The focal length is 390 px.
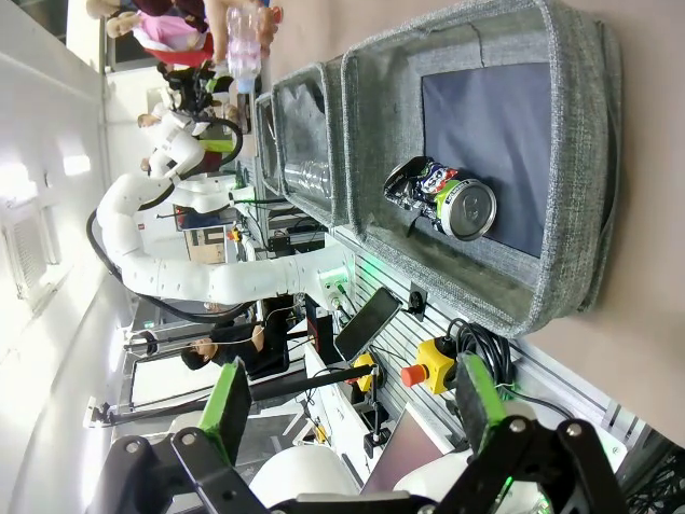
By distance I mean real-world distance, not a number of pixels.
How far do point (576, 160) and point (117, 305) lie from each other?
5.23 metres

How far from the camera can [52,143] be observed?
2.96m

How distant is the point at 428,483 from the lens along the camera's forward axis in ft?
1.23

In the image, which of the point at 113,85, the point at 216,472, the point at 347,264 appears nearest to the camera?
the point at 216,472

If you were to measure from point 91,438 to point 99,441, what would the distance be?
0.18 meters

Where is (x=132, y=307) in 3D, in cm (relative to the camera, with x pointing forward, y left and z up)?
(509.6, 306.3, -72.5)

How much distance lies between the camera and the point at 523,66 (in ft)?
0.90

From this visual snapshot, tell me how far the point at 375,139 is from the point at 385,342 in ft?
2.06

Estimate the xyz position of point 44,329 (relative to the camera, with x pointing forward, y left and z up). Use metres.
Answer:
(2.343, 2.282, -0.539)

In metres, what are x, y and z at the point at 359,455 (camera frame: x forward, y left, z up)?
(0.962, -0.047, -0.535)

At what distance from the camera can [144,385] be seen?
3.62 m

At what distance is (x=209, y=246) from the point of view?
3.25 metres

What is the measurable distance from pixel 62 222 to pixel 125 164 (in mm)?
2214

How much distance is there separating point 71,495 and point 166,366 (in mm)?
2051

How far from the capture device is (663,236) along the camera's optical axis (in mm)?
195

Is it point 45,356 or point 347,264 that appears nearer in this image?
point 347,264

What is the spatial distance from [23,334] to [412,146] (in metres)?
2.82

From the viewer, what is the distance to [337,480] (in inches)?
14.56

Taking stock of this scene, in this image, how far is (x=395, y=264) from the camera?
1.286 ft

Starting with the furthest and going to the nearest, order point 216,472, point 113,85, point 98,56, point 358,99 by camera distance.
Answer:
point 113,85 > point 98,56 > point 358,99 > point 216,472

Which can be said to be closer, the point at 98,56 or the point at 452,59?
the point at 452,59

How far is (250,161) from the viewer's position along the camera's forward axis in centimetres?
235.9

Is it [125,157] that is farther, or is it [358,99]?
[125,157]
